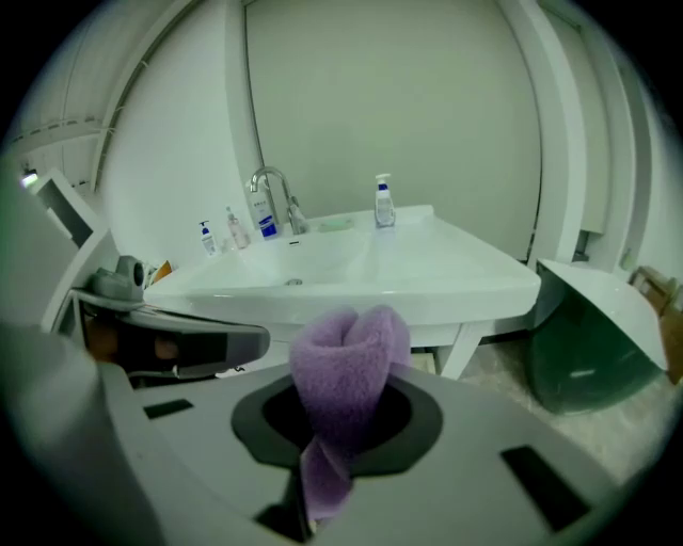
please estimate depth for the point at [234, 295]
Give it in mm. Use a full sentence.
From where the picture was taken, the point at [234, 295] is about 210 millimetres away.
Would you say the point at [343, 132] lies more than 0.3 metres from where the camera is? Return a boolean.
true
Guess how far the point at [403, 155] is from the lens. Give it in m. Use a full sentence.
The point at [403, 155] has a depth from the camera of 0.601 metres.
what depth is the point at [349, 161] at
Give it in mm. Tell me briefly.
The depth of the point at [349, 161] is 652 millimetres.
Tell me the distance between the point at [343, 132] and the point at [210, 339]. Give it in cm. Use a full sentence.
In the real scene, the point at [343, 132] and the point at [210, 339] are separated by 85.8 centimetres, point to point.
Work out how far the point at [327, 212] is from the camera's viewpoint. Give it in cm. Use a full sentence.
From the lens, the point at [327, 212] is about 79.0 centimetres away.
